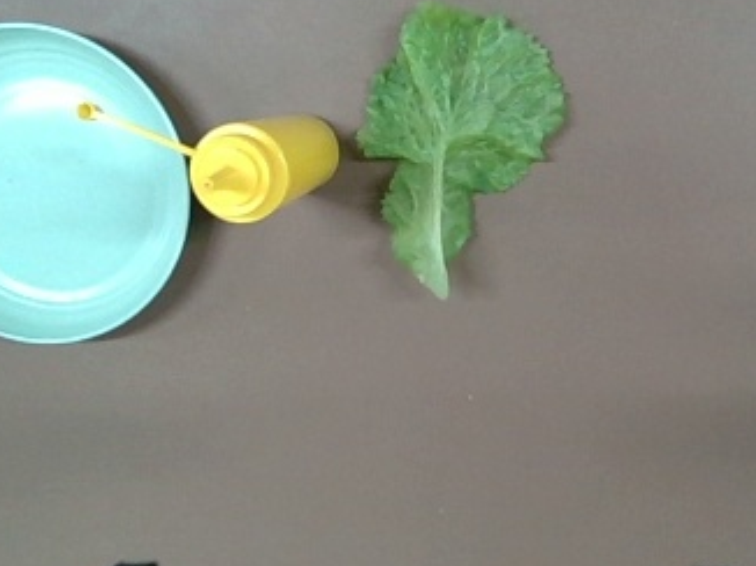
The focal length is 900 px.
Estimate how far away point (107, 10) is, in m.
0.554
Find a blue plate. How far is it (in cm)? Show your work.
Pixel: (35, 219)
Edges: (32, 24), (32, 342)
Size in pixels = 342 - 24 = 318 px
True size ≈ 19.8 cm
Distance from the camera = focal length · true size / size in pixels = 900 · 19.8 / 318 = 56.0 cm
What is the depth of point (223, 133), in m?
0.424
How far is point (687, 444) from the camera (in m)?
0.593
